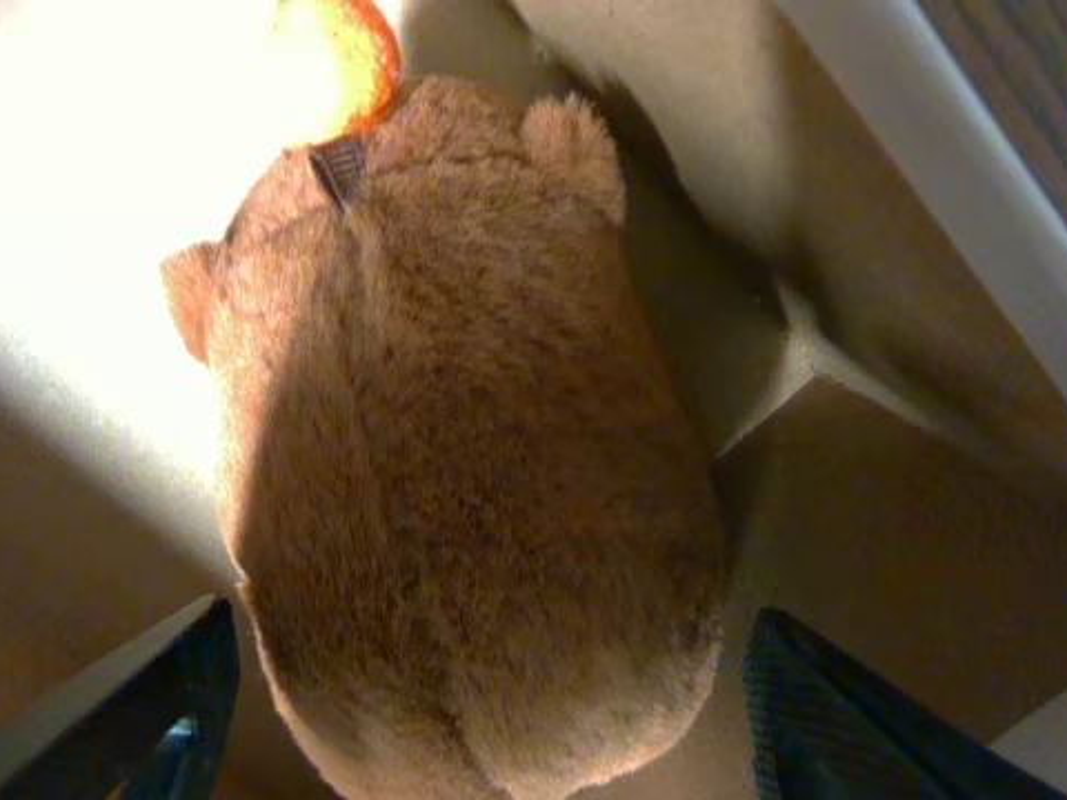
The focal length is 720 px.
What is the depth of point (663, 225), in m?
0.148
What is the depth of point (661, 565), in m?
0.088
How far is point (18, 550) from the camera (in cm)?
16.6
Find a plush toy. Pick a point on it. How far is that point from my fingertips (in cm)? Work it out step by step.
Where the fingertips would meet: pixel (485, 662), depth ≈ 9.5 cm
Plush toy: pixel (472, 532), depth ≈ 8.1 cm
Ahead = object depth - fingertip depth = 8.1 - 9.5 = -1.4 cm
Right of the fingertips ≈ -0.1 cm
Down from the fingertips ≈ -2.0 cm
Distance = √(ahead² + right² + down²) = √((-1.4)² + (-0.1)² + (-2.0)²) = 2.4 cm
